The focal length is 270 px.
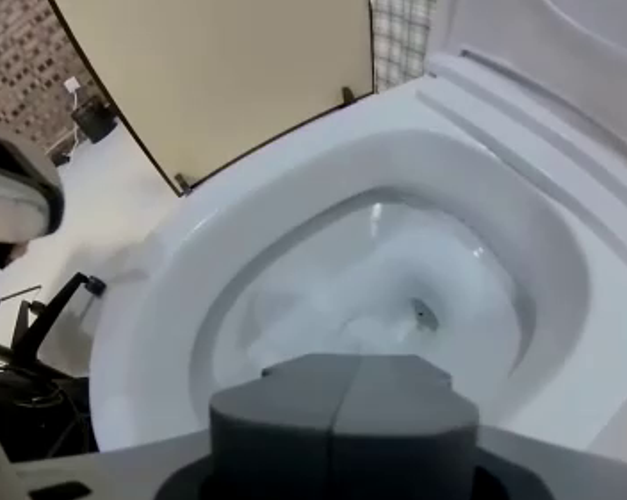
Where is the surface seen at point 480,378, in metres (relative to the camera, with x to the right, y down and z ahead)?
(0.183, 0.141, 0.241)

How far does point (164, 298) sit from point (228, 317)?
10.3 cm

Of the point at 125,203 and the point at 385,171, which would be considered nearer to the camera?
the point at 385,171

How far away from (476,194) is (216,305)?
0.299m

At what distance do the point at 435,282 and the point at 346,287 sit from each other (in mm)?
129

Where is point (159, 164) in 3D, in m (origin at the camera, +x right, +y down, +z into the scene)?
(-0.493, -0.276, 0.808)

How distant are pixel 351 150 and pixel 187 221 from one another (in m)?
0.169

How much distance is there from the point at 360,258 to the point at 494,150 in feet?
0.702

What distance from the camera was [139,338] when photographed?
190mm

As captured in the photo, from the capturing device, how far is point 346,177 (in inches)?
11.18

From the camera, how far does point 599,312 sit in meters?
0.119

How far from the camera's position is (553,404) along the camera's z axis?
10.1 centimetres

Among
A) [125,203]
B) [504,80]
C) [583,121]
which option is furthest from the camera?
[125,203]

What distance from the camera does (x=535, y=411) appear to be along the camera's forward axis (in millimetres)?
103

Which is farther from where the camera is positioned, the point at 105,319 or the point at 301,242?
the point at 301,242

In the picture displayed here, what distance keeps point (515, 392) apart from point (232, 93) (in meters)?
0.966

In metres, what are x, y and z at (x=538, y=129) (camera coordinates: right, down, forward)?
(0.203, -0.119, 0.189)

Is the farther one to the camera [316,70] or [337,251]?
[316,70]

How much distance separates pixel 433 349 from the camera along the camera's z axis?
357mm

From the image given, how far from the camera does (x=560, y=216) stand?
6.60 inches

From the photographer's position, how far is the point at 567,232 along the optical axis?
16.1 cm

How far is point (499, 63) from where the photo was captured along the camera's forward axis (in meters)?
0.215

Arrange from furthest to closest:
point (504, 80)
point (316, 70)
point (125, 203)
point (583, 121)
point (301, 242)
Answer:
point (125, 203)
point (316, 70)
point (301, 242)
point (504, 80)
point (583, 121)
